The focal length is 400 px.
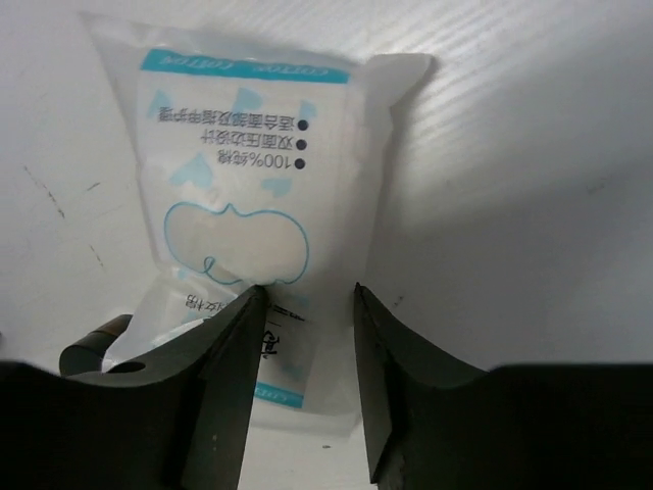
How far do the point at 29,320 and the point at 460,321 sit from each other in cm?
26.0

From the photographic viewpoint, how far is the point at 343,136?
12.0 cm

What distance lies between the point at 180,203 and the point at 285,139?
1.73 inches

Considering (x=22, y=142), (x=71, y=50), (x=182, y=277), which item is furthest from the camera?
(x=22, y=142)

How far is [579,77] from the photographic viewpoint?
4.49 inches

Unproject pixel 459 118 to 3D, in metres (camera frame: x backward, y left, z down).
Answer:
(-0.129, -0.043, -0.043)

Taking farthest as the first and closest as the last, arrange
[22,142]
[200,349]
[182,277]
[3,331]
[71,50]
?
1. [3,331]
2. [22,142]
3. [71,50]
4. [182,277]
5. [200,349]

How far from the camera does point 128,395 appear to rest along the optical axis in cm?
4.7

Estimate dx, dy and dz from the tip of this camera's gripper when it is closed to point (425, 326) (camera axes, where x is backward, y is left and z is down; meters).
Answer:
(-0.008, -0.045, 0.013)

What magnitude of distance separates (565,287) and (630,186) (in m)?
0.037

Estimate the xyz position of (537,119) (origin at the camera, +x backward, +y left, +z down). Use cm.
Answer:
(-12.1, -6.4, -4.0)

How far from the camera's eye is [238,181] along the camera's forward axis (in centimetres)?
12.8

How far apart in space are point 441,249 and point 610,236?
2.06 inches

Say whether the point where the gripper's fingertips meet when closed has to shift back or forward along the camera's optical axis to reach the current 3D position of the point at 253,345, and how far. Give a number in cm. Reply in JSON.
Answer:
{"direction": "back", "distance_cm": 3.0}

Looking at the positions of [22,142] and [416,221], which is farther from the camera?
[22,142]

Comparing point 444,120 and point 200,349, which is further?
point 444,120

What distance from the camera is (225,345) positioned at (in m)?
0.090

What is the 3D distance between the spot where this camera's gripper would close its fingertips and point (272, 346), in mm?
24

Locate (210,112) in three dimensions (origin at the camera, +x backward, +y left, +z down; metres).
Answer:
(-0.124, 0.036, -0.043)

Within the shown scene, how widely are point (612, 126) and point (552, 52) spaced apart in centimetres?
2.8

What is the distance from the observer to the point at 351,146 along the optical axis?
0.122 m

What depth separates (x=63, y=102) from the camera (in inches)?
7.20

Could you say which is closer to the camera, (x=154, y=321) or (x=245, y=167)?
(x=245, y=167)

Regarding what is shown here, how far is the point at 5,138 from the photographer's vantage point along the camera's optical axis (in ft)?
0.669

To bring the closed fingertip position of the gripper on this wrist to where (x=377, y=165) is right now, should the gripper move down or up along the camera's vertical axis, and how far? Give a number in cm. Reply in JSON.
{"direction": "up", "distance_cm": 4.6}

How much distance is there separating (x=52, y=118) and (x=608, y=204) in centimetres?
23.3

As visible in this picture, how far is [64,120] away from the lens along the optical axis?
18.6 centimetres
